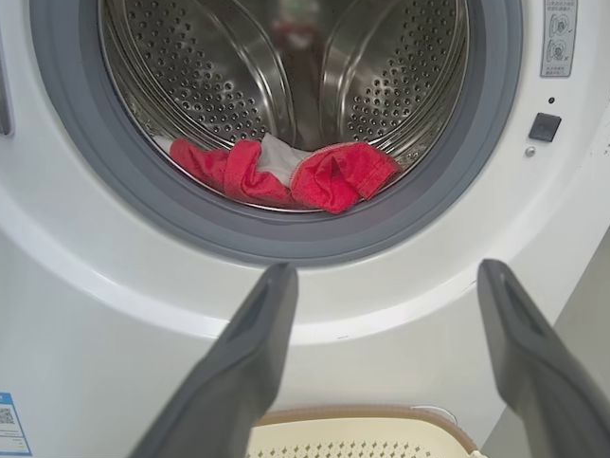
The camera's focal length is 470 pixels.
1. Find the depth of the surface at column 127, row 240. Measure in cm. Just the number.
41.3
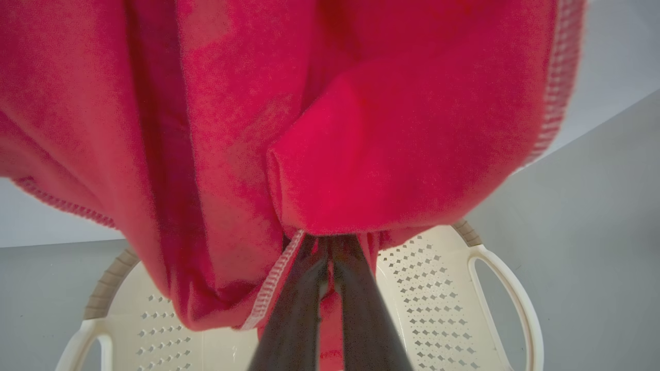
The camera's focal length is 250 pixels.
2. Find the depth of the surface at column 382, row 281. Measure in cm. Just the number.
29.5
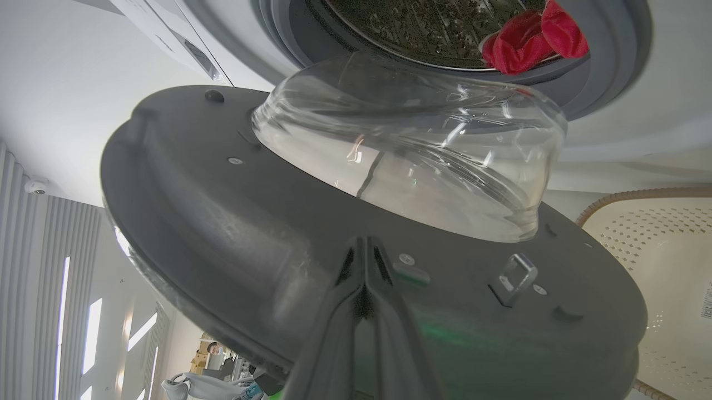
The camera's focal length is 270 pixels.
3. Find the depth of the surface at column 87, row 261. Measure in cm. Just the number.
225.9
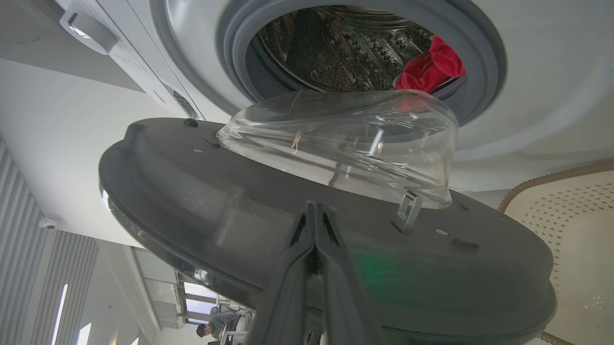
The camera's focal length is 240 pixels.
4. Find the depth of the surface at column 562, row 104. Measure in cm. Just the number.
23.9
